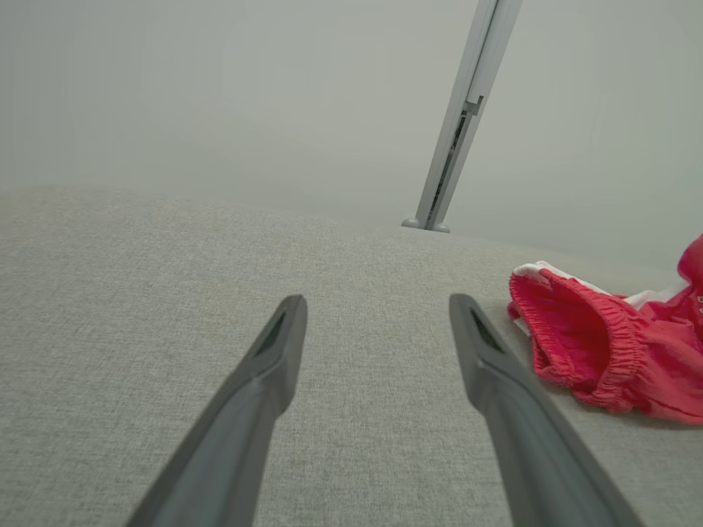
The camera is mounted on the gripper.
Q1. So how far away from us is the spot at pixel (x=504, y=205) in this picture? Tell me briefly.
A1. 29.8 inches.

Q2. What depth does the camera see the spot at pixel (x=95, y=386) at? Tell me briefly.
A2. It's about 7.4 inches away.

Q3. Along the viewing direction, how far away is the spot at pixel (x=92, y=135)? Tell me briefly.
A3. About 25.9 inches from the camera.

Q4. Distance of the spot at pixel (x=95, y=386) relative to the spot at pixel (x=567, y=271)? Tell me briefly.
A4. It comes to 17.1 inches.

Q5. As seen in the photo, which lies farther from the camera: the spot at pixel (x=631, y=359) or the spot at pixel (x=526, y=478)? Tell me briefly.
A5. That's the spot at pixel (x=631, y=359).

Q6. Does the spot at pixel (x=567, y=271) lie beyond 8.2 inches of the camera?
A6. Yes.

